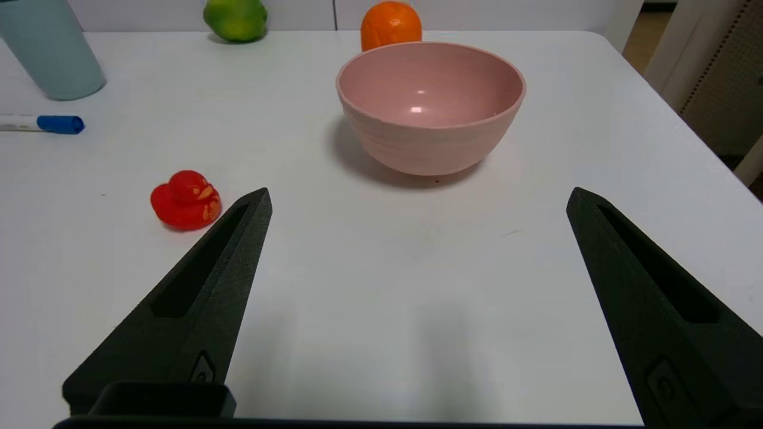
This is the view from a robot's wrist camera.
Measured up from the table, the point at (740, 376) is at 15.5 cm.
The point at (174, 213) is 1.9 cm above the table.
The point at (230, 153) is 0.0 cm above the table.
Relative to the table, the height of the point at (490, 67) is 6.5 cm.
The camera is 21.8 cm above the table.
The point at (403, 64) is 5.8 cm above the table.
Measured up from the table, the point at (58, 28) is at 7.3 cm.
